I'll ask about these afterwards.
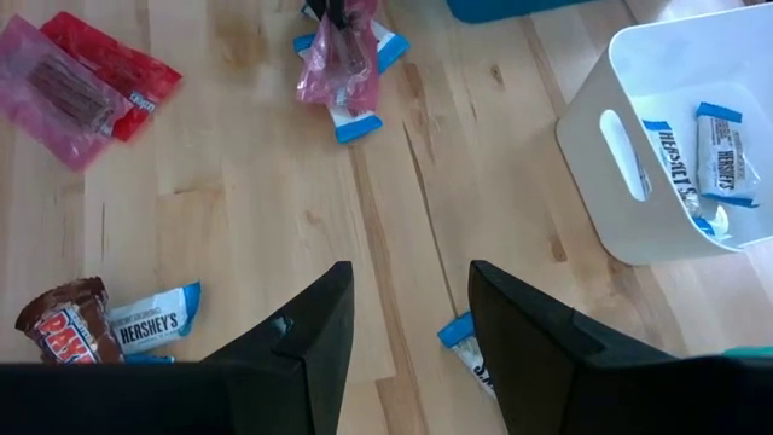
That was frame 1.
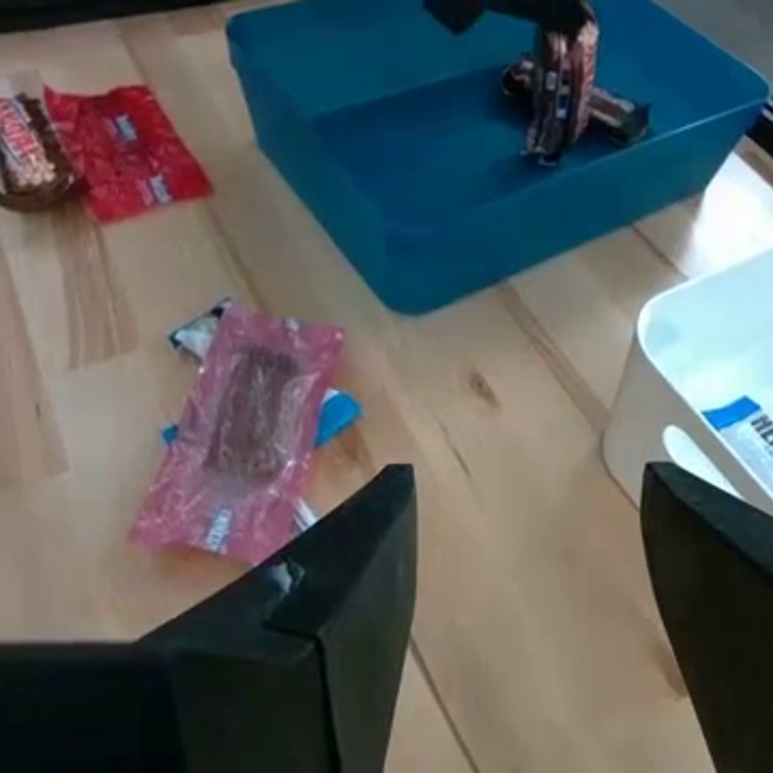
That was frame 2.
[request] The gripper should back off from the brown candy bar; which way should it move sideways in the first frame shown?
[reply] Right
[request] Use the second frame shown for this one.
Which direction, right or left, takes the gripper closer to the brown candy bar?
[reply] Left
